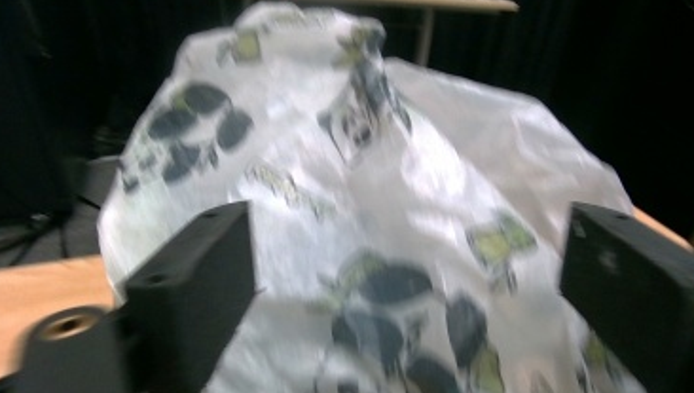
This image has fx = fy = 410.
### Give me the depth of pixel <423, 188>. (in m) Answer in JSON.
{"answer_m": 0.144}

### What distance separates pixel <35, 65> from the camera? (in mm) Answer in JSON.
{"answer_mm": 1137}

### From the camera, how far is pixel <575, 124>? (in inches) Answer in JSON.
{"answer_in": 52.4}

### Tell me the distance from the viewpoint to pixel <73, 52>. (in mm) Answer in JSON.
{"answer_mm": 1504}

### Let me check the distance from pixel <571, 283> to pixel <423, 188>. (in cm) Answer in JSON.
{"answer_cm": 6.3}

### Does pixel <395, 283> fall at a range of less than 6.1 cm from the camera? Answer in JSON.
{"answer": false}

